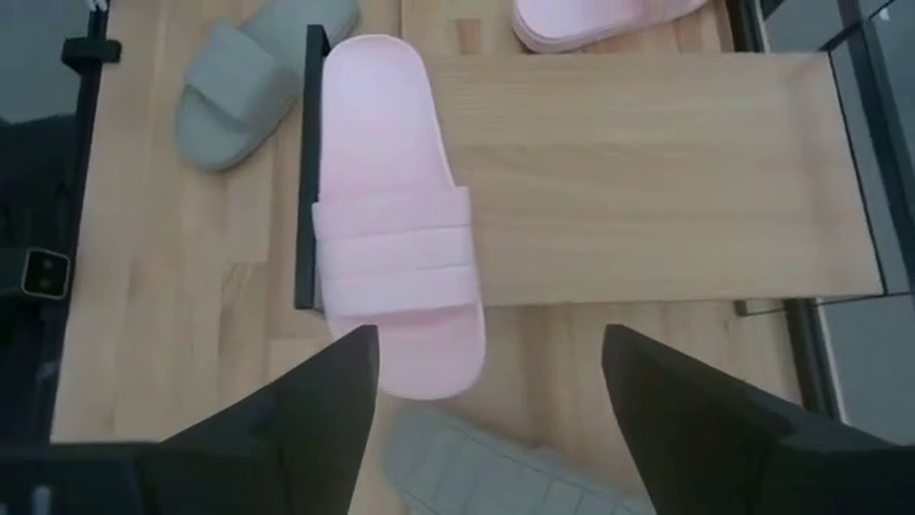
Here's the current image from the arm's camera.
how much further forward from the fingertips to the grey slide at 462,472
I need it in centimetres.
20.1 cm.

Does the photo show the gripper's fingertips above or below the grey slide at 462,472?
Above.

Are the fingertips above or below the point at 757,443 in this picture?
Above.

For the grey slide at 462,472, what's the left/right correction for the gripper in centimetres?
0.4 cm left.

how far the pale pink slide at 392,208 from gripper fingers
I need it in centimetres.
17.2 cm.

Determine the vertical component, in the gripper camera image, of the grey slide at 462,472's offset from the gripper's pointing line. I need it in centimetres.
24.4 cm down.

